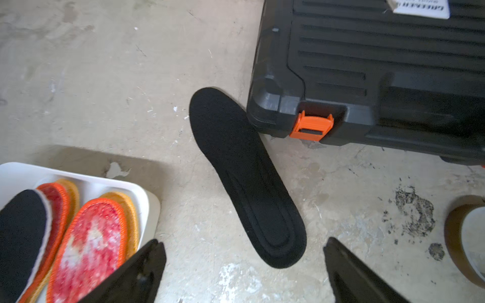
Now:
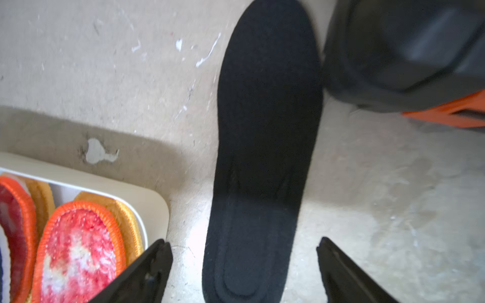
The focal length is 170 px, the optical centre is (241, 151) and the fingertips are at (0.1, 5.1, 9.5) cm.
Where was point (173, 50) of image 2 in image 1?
[171, 111]
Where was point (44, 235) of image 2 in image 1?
[73, 222]
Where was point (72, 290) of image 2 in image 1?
[83, 266]
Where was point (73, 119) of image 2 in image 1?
[103, 151]
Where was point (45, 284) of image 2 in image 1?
[64, 260]
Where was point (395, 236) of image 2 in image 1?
[307, 212]
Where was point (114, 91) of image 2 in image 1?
[133, 134]
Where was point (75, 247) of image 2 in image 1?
[92, 231]
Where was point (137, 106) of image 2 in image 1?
[147, 142]
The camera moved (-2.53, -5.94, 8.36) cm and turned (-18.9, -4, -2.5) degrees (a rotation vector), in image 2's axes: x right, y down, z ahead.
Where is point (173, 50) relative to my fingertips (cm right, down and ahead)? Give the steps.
Match in image 1: (171, 111)
Lens distortion: small
With the camera's turn undone = (171, 111) rotated by (18.9, 4, 2.5) degrees = (179, 43)
Parallax in y = 43 - 50 = -7 px, too small to triangulate
Estimated depth ≈ 13.8 cm
Right of the camera ≈ -5.5 cm
Down from the camera ≈ -7.6 cm
From the fingertips = (right, down, depth) - fingertips = (-5.5, -7.6, 13.8) - (0.1, 5.1, 9.5) = (-5.6, -12.7, 4.3) cm
Is that point where the fingertips would close? no
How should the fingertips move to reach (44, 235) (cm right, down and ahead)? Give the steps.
Match in image 1: (73, 222)
Lens distortion: small
With the camera's turn undone = (73, 222) rotated by (18.9, 4, 2.5) degrees = (103, 154)
Parallax in y = 154 - 235 = -81 px
Pixels from centre = 154 - 151 = 3 px
Depth = (focal length * move down - pixels from centre * move ahead) / parallax = (170 * (-5.94) - 3 * 8.36) / (-81) = (-1009.8 - 25.08) / (-81) = -1034.88 / (-81) = 12.8 cm
Right of the camera ≈ -14.9 cm
Down from the camera ≈ 5.9 cm
From the fingertips = (right, down, depth) - fingertips = (-14.9, 5.9, 12.8) - (0.1, 5.1, 9.5) = (-15.0, 0.8, 3.3) cm
Is that point where the fingertips would close? no
